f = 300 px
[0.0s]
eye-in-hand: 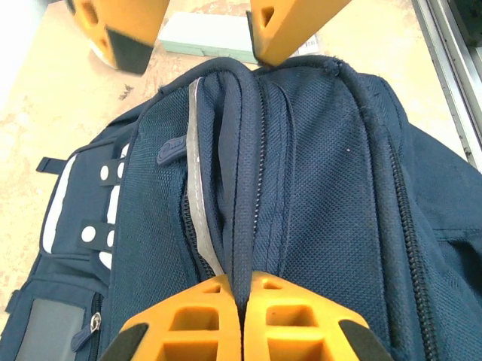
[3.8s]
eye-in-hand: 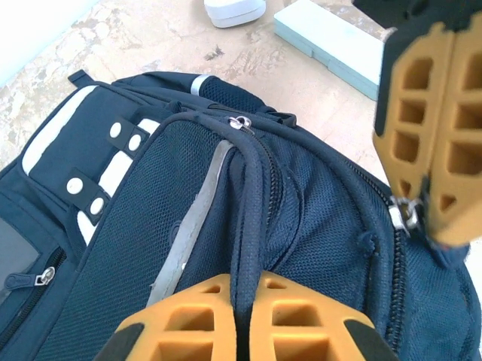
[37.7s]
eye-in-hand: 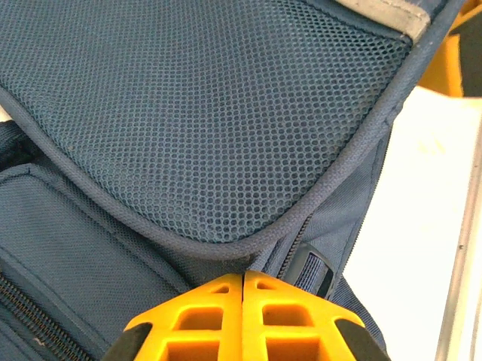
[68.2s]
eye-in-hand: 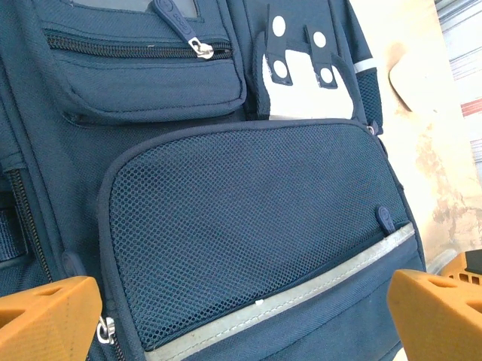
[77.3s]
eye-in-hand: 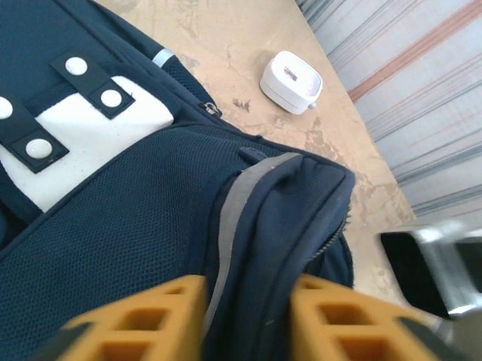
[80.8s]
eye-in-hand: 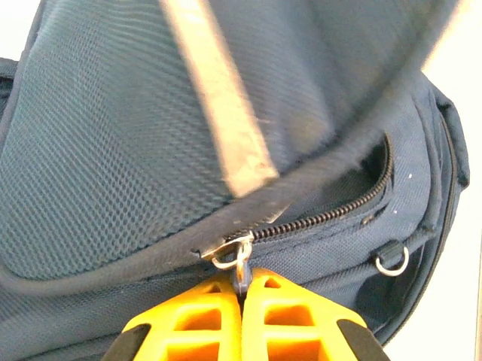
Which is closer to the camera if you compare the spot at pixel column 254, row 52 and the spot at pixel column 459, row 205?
The spot at pixel column 254, row 52

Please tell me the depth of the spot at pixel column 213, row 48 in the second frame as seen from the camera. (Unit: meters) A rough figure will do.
~0.44 metres

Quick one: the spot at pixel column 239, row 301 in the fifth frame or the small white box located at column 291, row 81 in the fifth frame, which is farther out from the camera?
The small white box located at column 291, row 81 in the fifth frame

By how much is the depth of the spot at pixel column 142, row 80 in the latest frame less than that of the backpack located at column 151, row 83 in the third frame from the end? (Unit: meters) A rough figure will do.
0.07 metres

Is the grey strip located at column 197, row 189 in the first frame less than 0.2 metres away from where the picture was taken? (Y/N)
Y

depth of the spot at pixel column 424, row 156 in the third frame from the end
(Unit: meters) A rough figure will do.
~0.47 metres

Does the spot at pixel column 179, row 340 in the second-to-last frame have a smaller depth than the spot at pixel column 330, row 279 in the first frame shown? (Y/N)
Y

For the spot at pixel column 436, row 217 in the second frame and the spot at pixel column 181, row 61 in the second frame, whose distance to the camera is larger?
The spot at pixel column 181, row 61 in the second frame

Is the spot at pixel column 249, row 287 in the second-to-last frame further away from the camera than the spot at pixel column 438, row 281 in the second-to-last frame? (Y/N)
N

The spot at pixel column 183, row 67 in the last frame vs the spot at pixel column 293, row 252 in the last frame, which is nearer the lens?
The spot at pixel column 183, row 67 in the last frame

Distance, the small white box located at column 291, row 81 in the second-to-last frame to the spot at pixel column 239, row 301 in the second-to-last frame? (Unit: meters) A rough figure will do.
~0.44 metres

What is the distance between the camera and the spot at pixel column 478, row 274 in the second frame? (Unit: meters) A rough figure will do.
~0.26 metres

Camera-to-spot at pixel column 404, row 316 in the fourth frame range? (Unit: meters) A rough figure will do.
~0.08 metres

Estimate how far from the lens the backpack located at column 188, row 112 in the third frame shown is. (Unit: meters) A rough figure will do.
~0.10 metres

